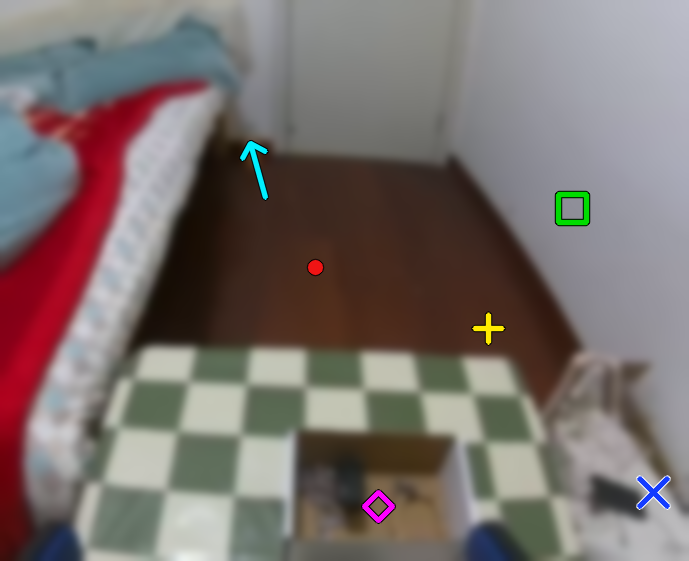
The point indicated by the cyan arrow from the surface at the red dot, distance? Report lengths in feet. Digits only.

3.1

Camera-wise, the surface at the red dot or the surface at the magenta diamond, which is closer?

surface at the magenta diamond

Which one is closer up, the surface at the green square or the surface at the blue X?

surface at the blue X

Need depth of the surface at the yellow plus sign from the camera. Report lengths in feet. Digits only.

4.7

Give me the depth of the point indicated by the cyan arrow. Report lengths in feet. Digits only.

7.1

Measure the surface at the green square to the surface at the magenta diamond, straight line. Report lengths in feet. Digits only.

4.1

